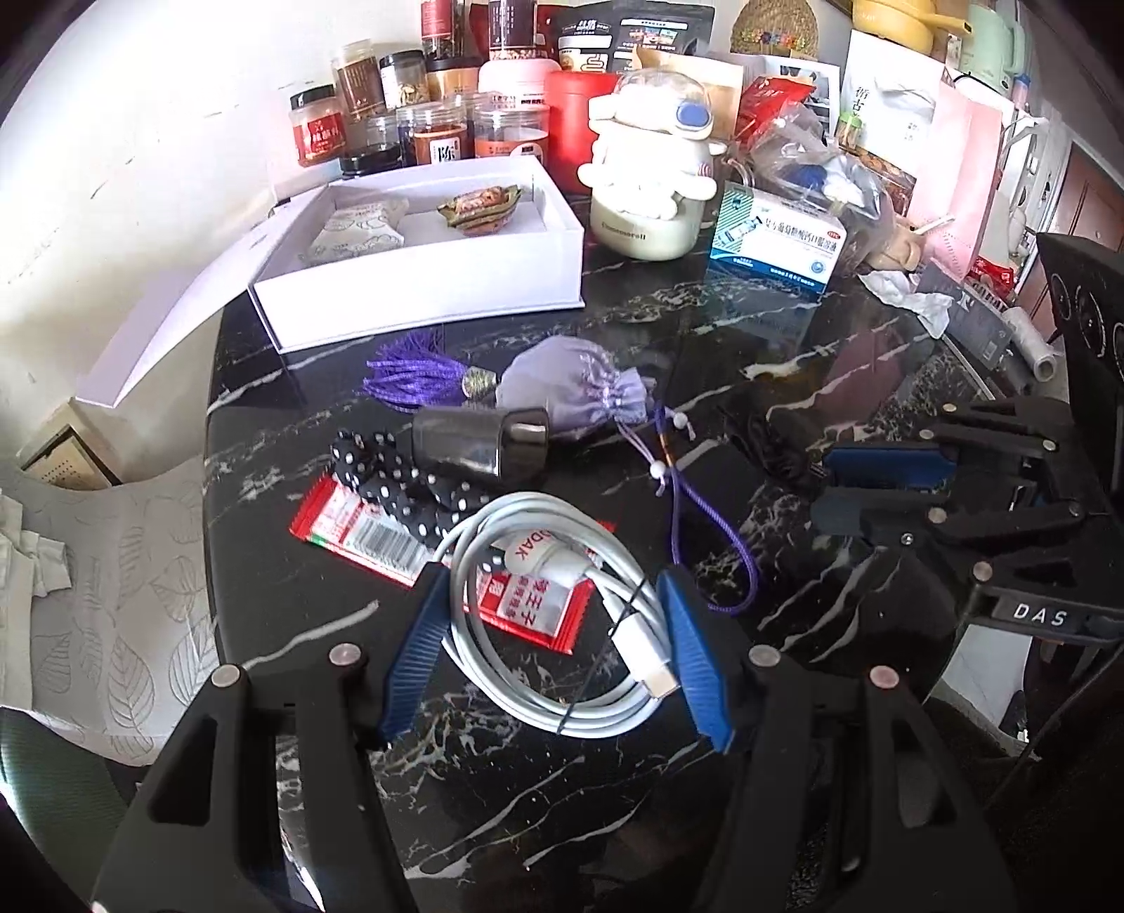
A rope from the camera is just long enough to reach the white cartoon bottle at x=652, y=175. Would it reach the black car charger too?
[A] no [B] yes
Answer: [B] yes
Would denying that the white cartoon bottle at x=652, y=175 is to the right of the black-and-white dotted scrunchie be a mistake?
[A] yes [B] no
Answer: [A] yes
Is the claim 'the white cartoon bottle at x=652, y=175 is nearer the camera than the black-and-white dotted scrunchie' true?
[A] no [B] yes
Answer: [A] no
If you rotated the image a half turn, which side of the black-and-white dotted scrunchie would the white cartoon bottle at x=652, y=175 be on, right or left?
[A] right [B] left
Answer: [B] left
